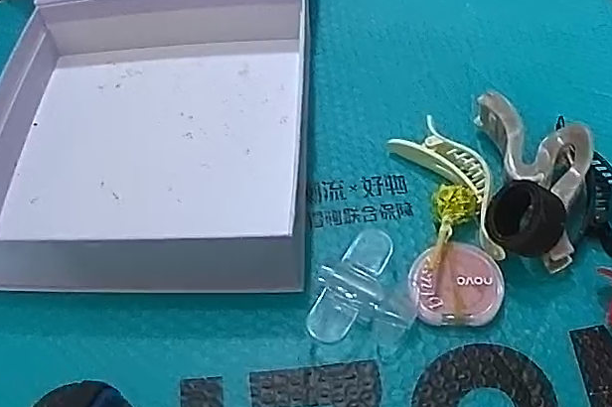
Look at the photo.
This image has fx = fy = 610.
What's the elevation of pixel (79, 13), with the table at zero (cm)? Around 5 centimetres.
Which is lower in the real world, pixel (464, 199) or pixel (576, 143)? Pixel (464, 199).
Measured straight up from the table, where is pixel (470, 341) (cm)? Around 0 centimetres.
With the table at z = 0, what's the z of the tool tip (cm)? Around 19 centimetres.
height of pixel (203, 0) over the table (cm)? Around 5 centimetres.
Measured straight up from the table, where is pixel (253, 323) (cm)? Around 0 centimetres.
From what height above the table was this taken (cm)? Around 31 centimetres.
